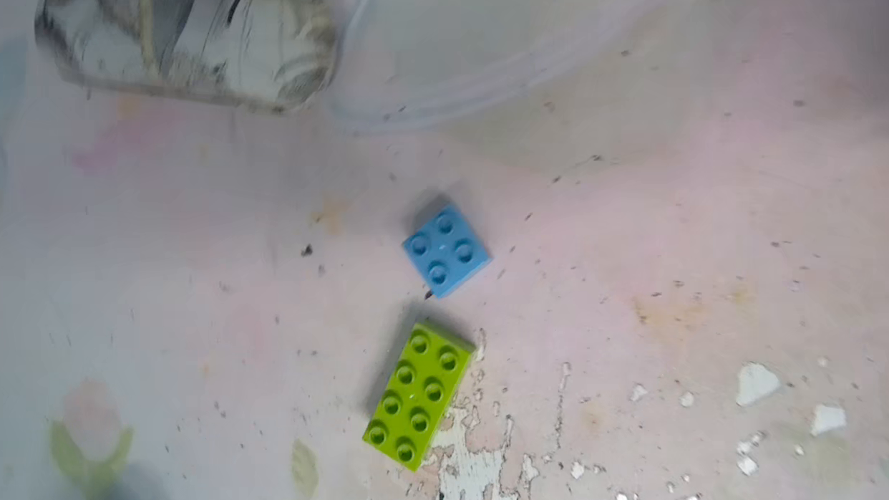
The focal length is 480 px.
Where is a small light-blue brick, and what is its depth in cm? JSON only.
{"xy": [447, 250], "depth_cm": 24.2}
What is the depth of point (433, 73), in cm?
25.9
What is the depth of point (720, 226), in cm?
23.9
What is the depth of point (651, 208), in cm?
24.3
